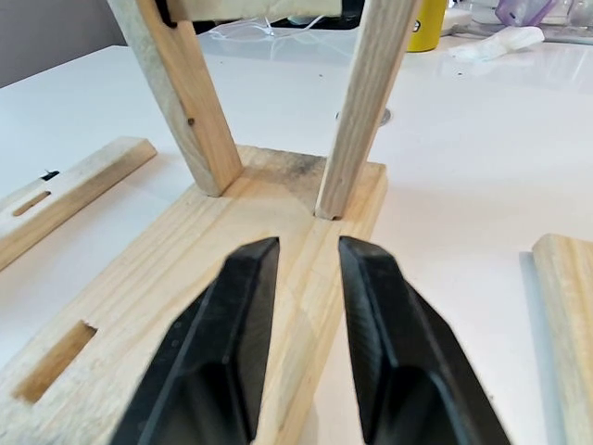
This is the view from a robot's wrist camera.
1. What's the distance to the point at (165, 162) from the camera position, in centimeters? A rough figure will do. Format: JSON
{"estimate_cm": 29}
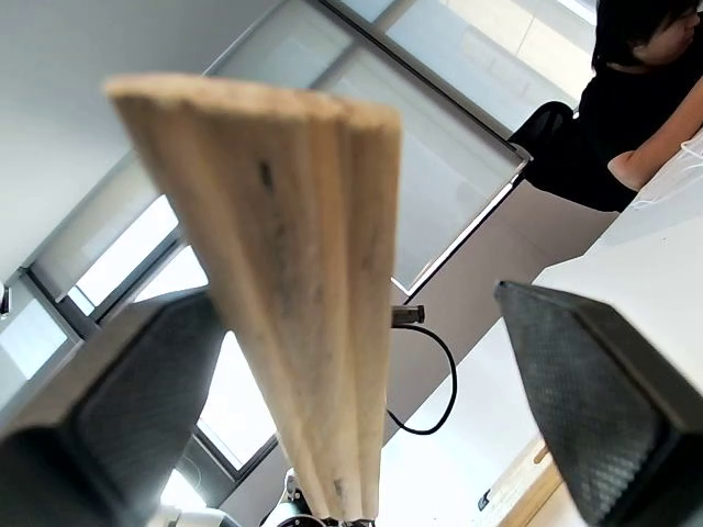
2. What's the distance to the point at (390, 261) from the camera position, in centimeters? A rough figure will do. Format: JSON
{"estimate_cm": 7}
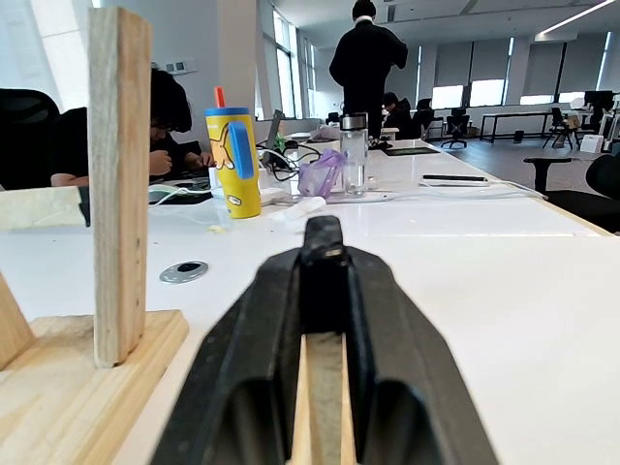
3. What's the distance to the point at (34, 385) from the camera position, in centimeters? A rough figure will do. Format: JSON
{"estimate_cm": 18}
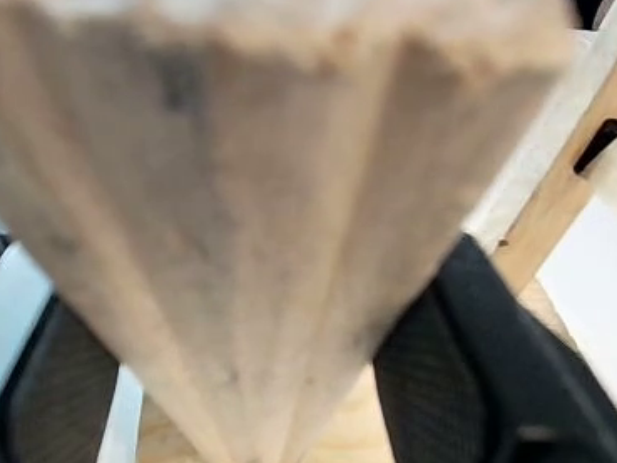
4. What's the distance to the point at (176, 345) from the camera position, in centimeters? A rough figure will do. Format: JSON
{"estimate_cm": 7}
